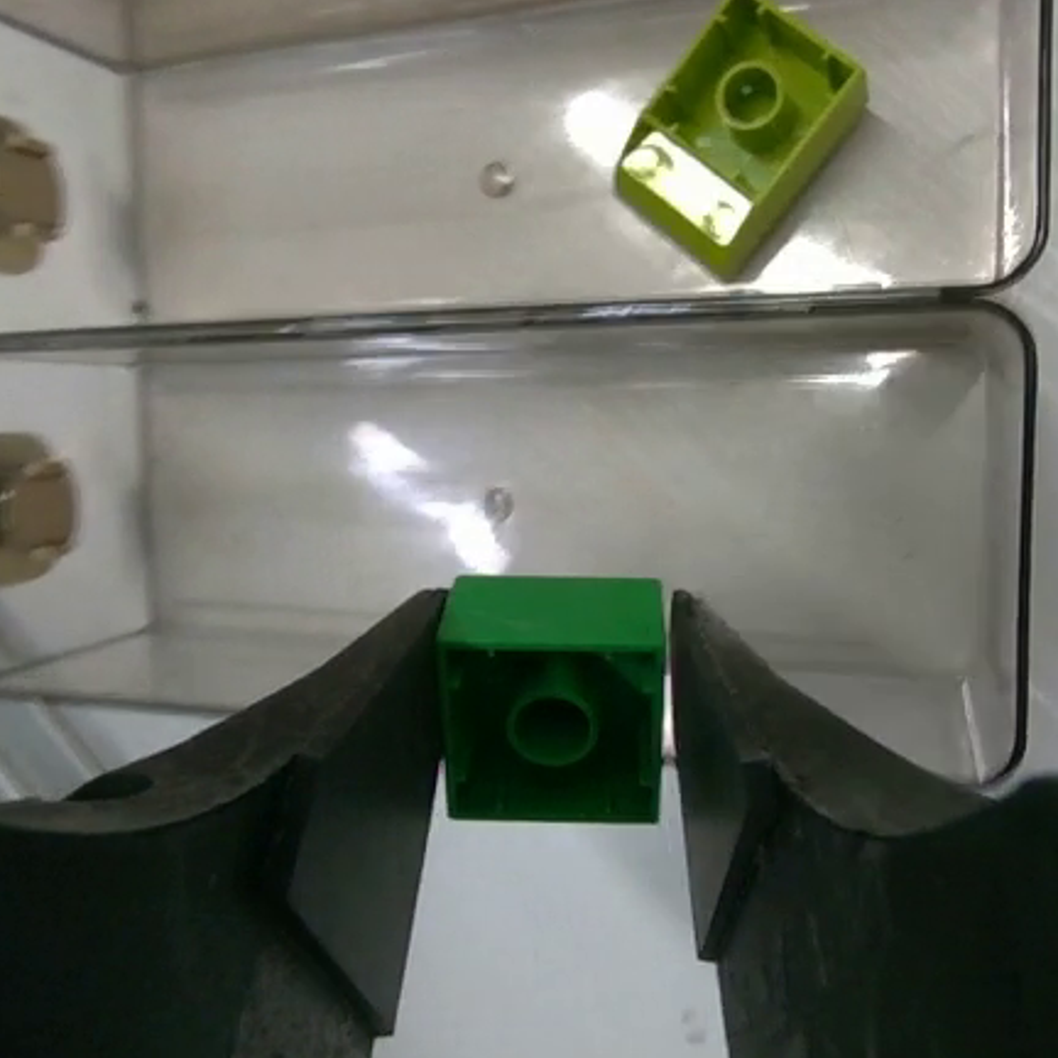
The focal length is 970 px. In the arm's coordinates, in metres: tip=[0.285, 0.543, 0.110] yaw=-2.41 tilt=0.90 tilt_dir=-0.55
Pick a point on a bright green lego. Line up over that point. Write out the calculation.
Bright green lego: pixel (552, 701)
Going straight down, the gripper lands at: (557, 615)
Error right in the image ≈ 0.004 m
Error up in the image ≈ -0.010 m
Image right, in the arm's axes = (cos(yaw), sin(yaw)) = (cos(-2.41), sin(-2.41)) = (-0.744, -0.668)
Image up, in the arm's axes = (-sin(yaw), cos(yaw)) = (0.668, -0.744)
Move = error right × image right + error up × image up = 0.004 × (-0.744, -0.668) + (-0.010) × (0.668, -0.744) = (-0.010, 0.005) m
Target = tip + move = (0.285, 0.543) + (-0.010, 0.005) = (0.275, 0.548) m
Distance to move = √((-0.010)² + 0.005²) = 0.011 m
Lined up before the move (within 0.02 m)? 0.011 < 0.02, so yes
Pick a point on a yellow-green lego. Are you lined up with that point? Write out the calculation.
Yellow-green lego: pixel (745, 121)
Going straight down, the gripper lands at: (557, 615)
Error right in the image ≈ 0.016 m
Error up in the image ≈ 0.094 m
Image right, in the arm's axes = (cos(yaw), sin(yaw)) = (cos(-2.41), sin(-2.41)) = (-0.744, -0.668)
Image up, in the arm's axes = (-sin(yaw), cos(yaw)) = (0.668, -0.744)
Move = error right × image right + error up × image up = 0.016 × (-0.744, -0.668) + 0.094 × (0.668, -0.744) = (0.051, -0.081) m
Target = tip + move = (0.285, 0.543) + (0.051, -0.081) = (0.336, 0.462) m
Distance to move = √(0.051² + (-0.081)²) = 0.096 m
Lined up (within 0.02 m)? 0.096 ≥ 0.02, so no
